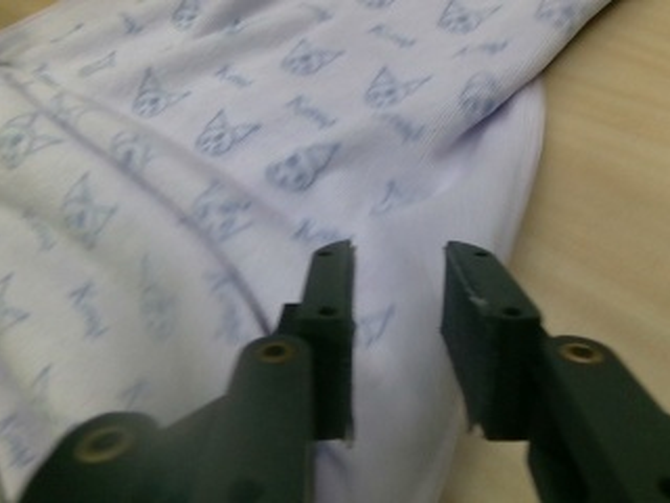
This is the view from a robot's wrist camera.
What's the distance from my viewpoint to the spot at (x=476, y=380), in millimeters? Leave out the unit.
77
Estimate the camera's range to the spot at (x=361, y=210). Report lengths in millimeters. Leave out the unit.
165
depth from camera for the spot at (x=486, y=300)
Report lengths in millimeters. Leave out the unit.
76
